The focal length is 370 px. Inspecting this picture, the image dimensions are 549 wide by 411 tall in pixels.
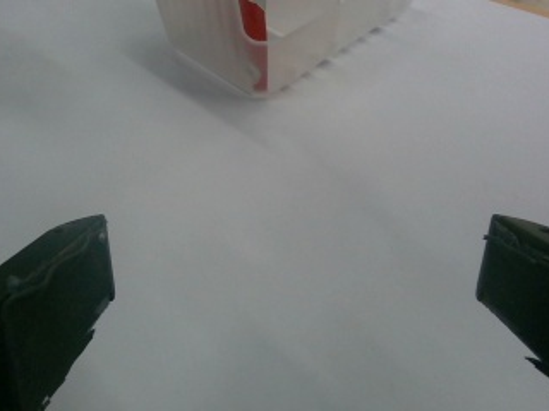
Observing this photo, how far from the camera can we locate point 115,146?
261 mm

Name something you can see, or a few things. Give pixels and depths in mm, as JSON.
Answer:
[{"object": "packet", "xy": [254, 26], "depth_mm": 238}, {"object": "bin", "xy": [285, 38], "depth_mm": 252}]

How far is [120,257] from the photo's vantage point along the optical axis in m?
0.210

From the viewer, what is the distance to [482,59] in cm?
32.4

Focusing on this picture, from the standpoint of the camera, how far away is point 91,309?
7.5 centimetres

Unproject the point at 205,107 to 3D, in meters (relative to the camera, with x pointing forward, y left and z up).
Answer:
(0.286, 0.054, 0.076)

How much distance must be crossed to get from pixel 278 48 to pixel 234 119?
59 millimetres

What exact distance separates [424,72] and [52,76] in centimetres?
31.4

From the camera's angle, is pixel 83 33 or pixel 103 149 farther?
pixel 83 33

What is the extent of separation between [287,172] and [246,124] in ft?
0.181

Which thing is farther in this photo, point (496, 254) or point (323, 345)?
point (323, 345)

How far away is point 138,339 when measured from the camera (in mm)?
183

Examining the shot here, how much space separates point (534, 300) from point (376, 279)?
13.1 centimetres

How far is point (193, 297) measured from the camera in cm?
19.7

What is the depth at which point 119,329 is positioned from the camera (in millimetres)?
186

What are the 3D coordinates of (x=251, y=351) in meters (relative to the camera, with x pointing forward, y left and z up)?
(0.181, 0.011, -0.071)

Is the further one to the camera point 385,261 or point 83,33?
point 83,33

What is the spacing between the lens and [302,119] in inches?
10.94
